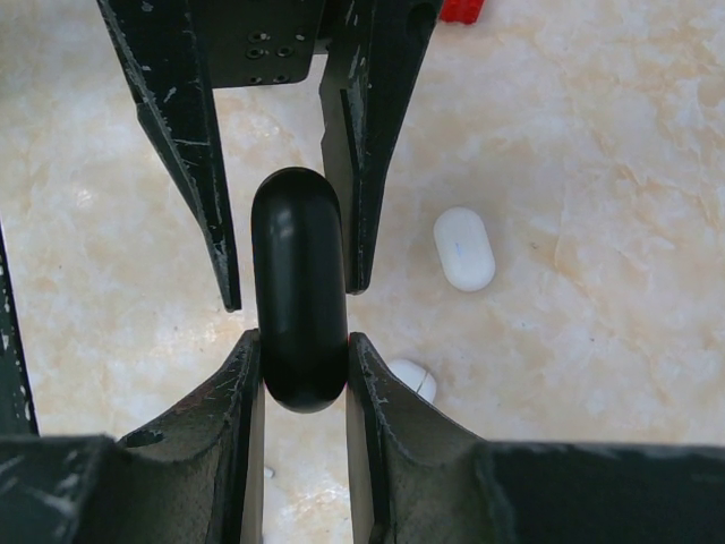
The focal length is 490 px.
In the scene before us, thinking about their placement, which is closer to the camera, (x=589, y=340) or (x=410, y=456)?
(x=410, y=456)

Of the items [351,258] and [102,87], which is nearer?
[351,258]

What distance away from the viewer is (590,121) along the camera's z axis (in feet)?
1.401

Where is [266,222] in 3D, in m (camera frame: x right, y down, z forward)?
(-0.025, -0.013, 0.125)

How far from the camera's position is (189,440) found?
0.069 metres

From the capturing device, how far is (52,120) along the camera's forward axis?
420 millimetres

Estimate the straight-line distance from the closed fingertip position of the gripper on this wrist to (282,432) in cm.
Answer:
26.9

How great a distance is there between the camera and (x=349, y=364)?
13.0 cm

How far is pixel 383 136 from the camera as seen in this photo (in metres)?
0.131

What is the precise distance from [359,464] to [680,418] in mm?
391

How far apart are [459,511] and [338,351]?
0.084 meters

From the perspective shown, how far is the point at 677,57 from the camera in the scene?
436 millimetres

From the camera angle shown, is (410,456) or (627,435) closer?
(410,456)

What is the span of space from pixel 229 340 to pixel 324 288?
0.294 metres

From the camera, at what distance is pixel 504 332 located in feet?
1.322

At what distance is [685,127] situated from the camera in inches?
16.83

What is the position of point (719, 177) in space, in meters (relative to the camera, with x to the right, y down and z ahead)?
(0.292, -0.078, 0.422)

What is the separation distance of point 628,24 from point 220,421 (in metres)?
0.499

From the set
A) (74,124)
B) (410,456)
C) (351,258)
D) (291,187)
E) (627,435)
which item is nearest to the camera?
(410,456)

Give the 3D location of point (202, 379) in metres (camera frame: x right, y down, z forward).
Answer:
(-0.133, 0.088, 0.394)

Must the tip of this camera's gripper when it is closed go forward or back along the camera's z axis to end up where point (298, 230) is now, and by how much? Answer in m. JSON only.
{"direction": "back", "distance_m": 0.024}

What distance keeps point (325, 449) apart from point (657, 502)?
0.381 meters

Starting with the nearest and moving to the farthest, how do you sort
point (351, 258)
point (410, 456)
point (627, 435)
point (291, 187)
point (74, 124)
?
point (410, 456), point (291, 187), point (351, 258), point (627, 435), point (74, 124)

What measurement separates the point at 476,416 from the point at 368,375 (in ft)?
1.032

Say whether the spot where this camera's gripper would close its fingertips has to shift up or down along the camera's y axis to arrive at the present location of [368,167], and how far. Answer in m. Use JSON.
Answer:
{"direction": "up", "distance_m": 0.050}

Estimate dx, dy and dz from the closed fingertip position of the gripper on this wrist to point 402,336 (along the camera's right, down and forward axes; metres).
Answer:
(0.047, 0.030, 0.253)

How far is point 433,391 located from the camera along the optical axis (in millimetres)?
381
